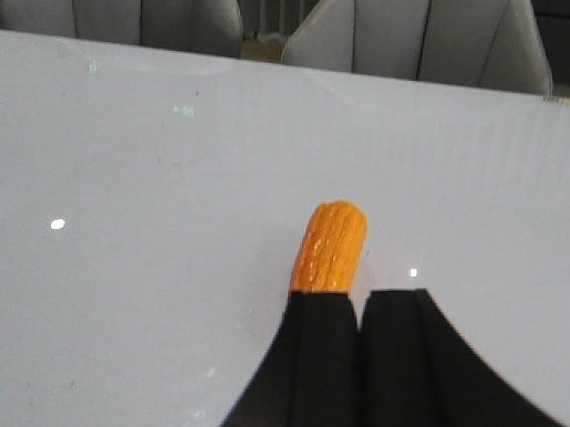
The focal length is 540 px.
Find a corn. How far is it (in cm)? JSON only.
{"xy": [329, 246], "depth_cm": 38.4}
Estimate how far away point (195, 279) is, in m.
0.402
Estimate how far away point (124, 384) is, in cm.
31.4
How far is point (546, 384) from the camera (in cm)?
34.1
